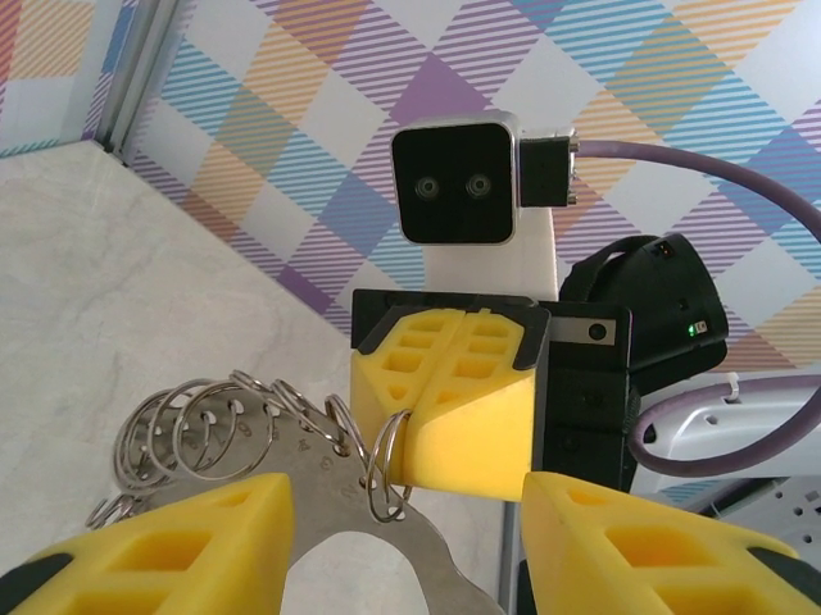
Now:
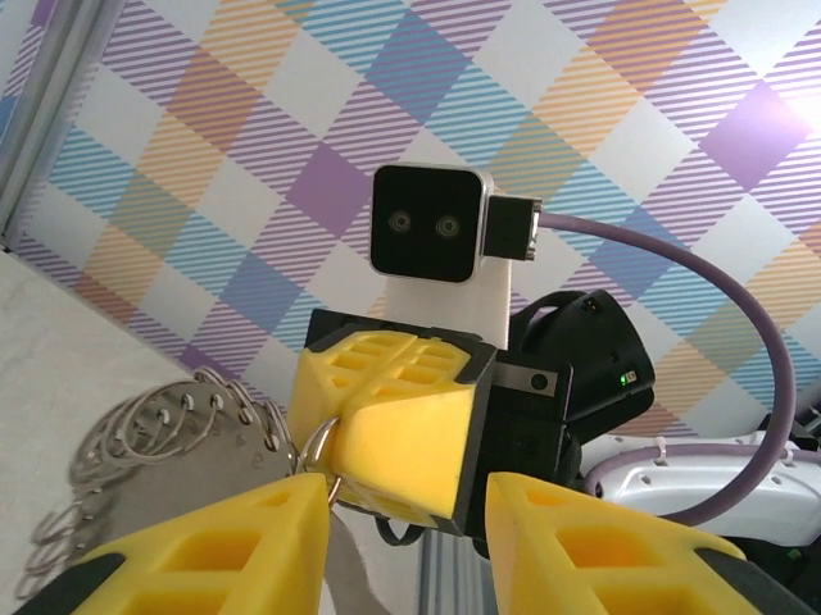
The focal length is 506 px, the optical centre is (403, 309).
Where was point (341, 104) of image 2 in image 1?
[455, 9]
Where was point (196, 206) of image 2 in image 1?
[299, 124]
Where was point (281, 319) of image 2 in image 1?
[378, 243]
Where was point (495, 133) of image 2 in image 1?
[625, 41]
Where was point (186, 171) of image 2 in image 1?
[291, 85]
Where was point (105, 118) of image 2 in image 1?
[214, 30]
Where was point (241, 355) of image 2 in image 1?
[337, 278]
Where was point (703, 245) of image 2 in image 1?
out of view
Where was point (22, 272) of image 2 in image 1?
[138, 185]
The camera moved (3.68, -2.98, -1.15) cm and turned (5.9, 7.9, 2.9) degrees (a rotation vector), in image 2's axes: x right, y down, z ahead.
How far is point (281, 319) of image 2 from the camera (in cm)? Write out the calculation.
Match in image 1: (378, 243)
Lens distortion: small
With the camera's turn undone = (378, 243) rotated by (-5.9, -7.9, -2.9) degrees = (306, 298)
Parallax in x = 306 - 281 = 25 px
Pixels from centre = 306 - 403 = -97 px
Depth = (focal length × move right - pixels from centre × move ahead) / parallax = (506 × 3.68 - (-97) × (-1.15)) / 25 = (1862.08 - 111.55) / 25 = 1750.53 / 25 = 70.0 cm
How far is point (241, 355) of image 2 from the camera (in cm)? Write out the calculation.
Match in image 1: (337, 278)
Lens distortion: small
With the camera's turn undone = (337, 278) rotated by (-5.9, -7.9, -2.9) degrees = (264, 335)
Parallax in x = 264 - 241 = 23 px
Pixels from centre = 264 - 403 = -139 px
Depth = (focal length × move right - pixels from centre × move ahead) / parallax = (506 × 3.68 - (-139) × (-1.15)) / 23 = (1862.08 - 159.85) / 23 = 1702.23 / 23 = 74.0 cm
